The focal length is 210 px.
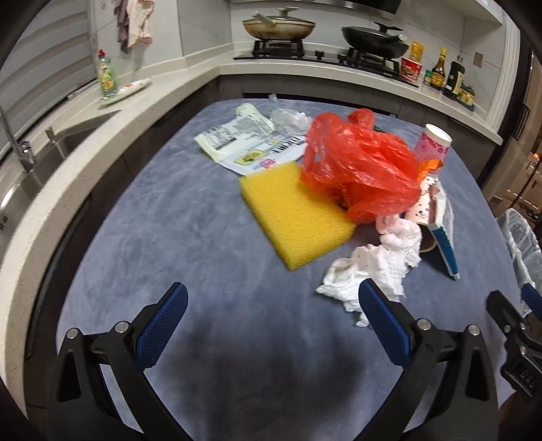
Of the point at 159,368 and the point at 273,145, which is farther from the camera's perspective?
the point at 273,145

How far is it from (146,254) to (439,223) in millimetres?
312

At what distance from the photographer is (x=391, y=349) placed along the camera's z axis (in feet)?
0.22

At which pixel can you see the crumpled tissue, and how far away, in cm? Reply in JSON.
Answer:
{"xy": [372, 267], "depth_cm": 14.9}

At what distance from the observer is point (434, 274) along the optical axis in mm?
179

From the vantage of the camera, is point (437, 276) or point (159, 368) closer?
point (159, 368)

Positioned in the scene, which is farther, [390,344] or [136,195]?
[136,195]

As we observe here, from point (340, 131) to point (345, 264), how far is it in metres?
0.11

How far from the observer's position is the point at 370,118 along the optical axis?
218 mm

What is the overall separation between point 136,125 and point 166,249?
0.27 meters

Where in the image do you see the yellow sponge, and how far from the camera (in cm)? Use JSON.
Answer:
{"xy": [294, 217], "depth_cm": 20.1}

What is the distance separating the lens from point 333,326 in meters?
0.16

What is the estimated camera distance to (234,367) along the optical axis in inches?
5.52

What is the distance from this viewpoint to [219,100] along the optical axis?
2.260ft

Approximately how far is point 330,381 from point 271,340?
64 mm

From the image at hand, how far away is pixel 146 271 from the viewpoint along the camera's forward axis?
0.20 meters

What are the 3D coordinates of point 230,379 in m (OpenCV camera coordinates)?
(-0.034, 0.131, 0.133)

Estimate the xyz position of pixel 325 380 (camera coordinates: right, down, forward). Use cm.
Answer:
(4.4, 13.2, 13.0)

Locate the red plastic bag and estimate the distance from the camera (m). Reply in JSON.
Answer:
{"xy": [358, 169], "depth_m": 0.153}

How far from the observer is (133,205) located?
0.848 ft
